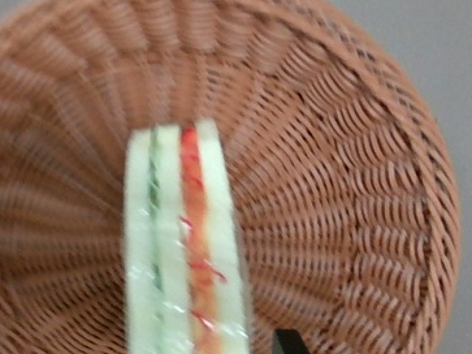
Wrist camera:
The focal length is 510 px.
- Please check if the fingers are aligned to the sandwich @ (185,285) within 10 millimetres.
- no
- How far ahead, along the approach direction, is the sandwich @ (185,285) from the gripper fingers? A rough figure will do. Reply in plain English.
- Measured along the approach axis, the fingertips are short of the sandwich @ (185,285) by 5 centimetres.
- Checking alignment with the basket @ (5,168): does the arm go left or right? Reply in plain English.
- The side of the gripper that the basket @ (5,168) is on is the left.
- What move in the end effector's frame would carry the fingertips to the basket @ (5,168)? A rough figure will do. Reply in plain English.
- In the gripper's own frame, the offset from the fingertips to the basket @ (5,168) is 8 centimetres to the left, 3 centimetres up and 14 centimetres forward.
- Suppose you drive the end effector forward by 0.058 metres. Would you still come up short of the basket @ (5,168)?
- yes
